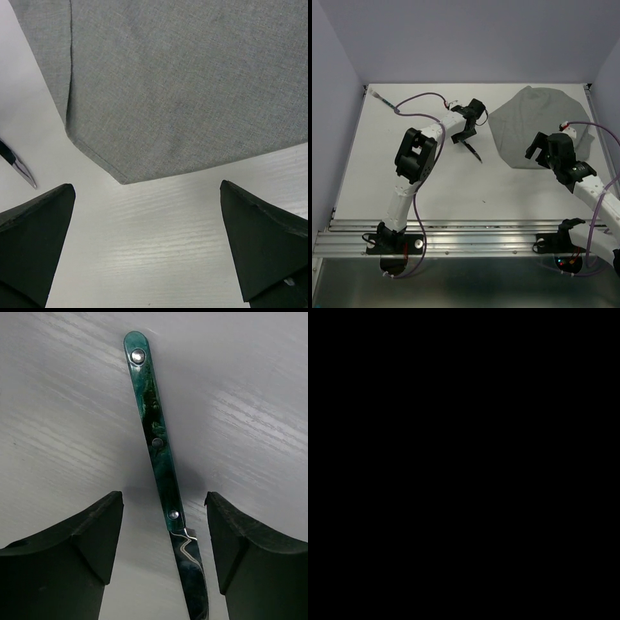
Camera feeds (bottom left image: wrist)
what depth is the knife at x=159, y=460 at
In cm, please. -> approx. 14.2 cm
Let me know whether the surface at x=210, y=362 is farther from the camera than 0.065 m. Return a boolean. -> true
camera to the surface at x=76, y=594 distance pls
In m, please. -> approx. 0.083 m
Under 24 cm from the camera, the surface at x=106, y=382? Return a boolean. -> true
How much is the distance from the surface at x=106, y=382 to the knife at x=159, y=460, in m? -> approx. 0.050 m
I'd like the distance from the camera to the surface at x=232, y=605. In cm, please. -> approx. 8.7 cm
